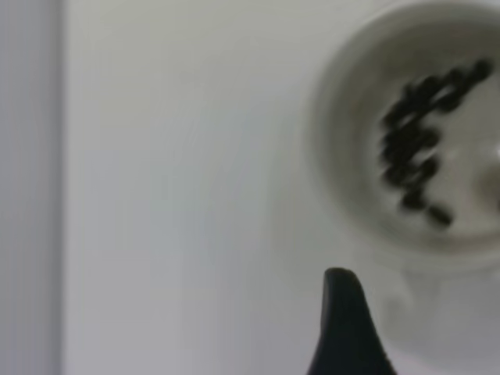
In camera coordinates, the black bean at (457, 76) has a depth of 23cm.
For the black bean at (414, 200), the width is 1cm.
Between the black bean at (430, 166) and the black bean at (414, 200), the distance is 2cm.
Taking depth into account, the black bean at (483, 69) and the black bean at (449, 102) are 2cm apart.
